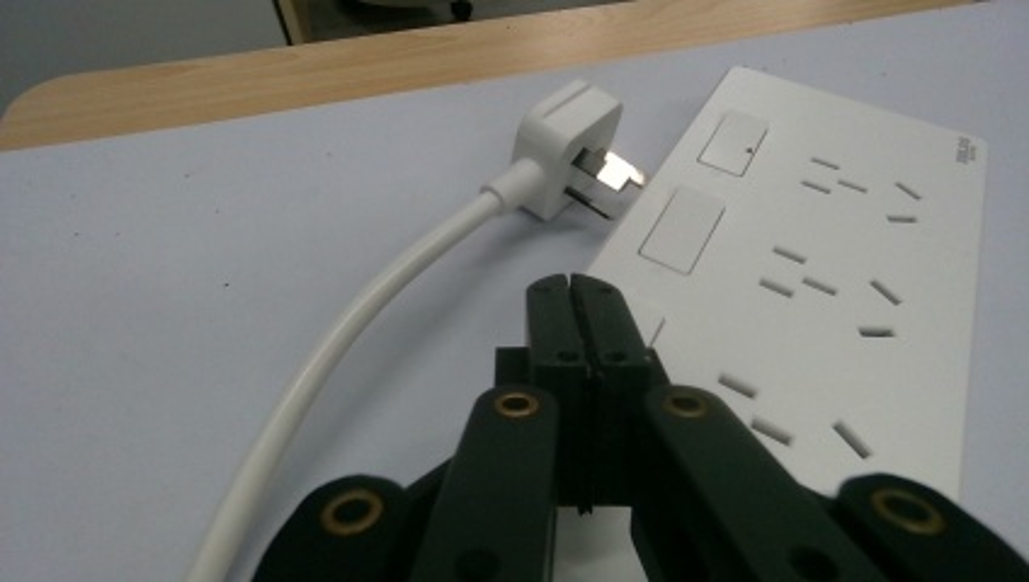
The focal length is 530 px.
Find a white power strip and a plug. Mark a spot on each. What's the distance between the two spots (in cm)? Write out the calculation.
White power strip: pixel (787, 258), depth: about 13.4 cm
Plug: pixel (561, 153), depth: about 15.1 cm
Difference across the image: about 6.4 cm
Depth difference = 15.1 - 13.4 = 1.7 cm
Total distance = sqrt(difference across the image^2 + depth difference^2) = sqrt(6.4^2 + 1.7^2) = 6.6 cm
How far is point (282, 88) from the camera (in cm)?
26.0
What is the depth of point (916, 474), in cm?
10.0
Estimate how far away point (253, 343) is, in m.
0.144
